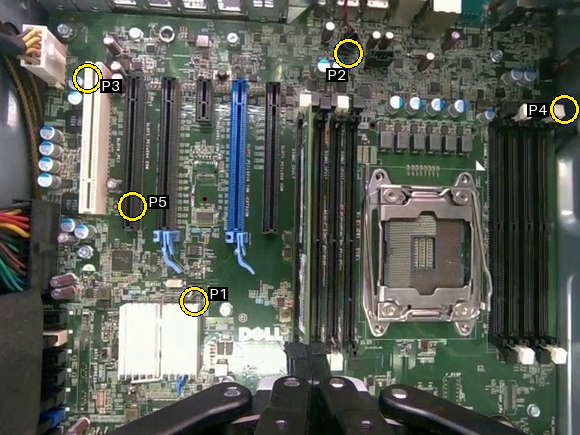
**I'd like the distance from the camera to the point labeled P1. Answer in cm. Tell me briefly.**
The point labeled P1 sits about 21 cm away.

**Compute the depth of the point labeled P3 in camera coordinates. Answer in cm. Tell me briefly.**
It's about 20 cm away.

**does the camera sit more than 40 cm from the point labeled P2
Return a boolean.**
False

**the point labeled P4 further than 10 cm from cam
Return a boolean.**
True

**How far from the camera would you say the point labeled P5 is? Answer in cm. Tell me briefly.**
Roughly 20 cm.

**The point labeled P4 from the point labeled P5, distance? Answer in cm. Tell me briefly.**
About 28 cm apart.

